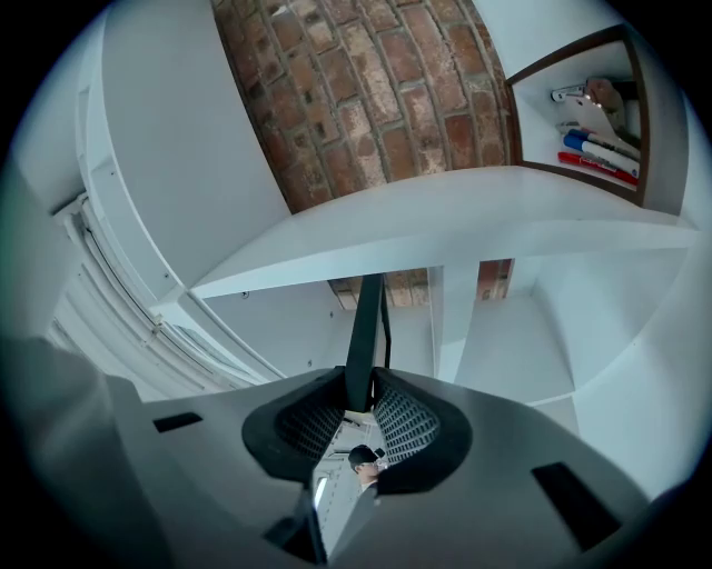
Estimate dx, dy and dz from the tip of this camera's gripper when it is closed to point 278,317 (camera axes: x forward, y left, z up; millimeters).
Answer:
(138, 118, 2)

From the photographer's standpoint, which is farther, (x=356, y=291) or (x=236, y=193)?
(x=356, y=291)

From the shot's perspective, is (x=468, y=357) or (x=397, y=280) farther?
(x=397, y=280)

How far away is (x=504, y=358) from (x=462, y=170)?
0.295 metres

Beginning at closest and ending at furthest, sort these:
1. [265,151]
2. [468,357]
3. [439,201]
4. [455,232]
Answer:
[455,232] → [439,201] → [468,357] → [265,151]

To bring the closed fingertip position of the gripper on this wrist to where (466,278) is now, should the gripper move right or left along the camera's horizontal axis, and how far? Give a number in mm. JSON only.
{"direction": "right", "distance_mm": 50}

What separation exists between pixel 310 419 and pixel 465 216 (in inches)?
4.35

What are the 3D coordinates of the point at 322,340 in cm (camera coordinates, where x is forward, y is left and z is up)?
(34.2, 7.8, -11.9)

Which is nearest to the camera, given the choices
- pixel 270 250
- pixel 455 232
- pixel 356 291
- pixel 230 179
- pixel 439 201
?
pixel 455 232

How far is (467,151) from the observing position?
216 millimetres

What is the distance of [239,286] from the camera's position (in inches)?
3.95

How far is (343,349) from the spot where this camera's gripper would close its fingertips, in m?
0.250

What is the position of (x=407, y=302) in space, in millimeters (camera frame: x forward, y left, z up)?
(479, -143, -53)

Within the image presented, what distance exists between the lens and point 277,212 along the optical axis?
280 mm

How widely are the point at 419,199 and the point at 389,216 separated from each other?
0.033 m

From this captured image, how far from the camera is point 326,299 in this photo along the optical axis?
377 millimetres

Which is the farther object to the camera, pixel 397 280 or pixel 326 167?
pixel 397 280

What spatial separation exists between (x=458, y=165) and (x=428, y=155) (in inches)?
2.27

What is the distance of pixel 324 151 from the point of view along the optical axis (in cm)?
27.4

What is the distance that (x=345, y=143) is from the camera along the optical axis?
25.9 cm

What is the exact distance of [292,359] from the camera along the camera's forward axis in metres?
0.258

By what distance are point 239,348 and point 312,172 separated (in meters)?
0.348

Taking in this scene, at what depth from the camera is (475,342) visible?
25.4cm

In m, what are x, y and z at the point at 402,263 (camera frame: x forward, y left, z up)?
(0.063, -0.017, 0.008)

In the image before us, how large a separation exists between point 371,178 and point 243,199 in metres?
0.230

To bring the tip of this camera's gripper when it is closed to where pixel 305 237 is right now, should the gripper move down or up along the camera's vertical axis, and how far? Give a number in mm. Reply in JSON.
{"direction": "up", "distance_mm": 84}

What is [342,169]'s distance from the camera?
29.3 cm
